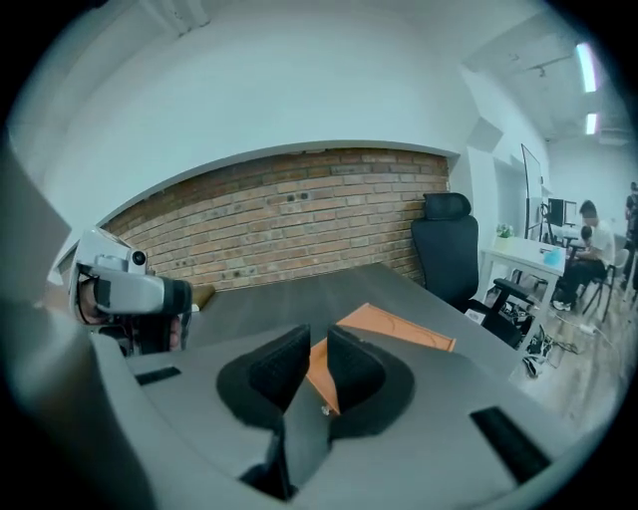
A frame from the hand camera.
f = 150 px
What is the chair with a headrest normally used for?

It is normally used for sitting at a desk while working.

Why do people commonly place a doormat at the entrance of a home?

A doormat allows people to wipe dirt and moisture from their shoes before entering.

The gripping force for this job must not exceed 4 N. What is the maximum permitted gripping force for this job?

4 N

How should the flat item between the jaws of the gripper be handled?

Grip gently by one edge.

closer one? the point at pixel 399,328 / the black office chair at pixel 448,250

the point at pixel 399,328

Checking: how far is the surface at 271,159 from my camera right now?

684 mm

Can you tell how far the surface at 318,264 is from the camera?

845 mm

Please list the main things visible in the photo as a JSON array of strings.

["gripper jaws", "flat orange-brown object", "dark tabletop", "brick wall", "office chair", "white desk", "seated person", "ceiling lights", "cables"]

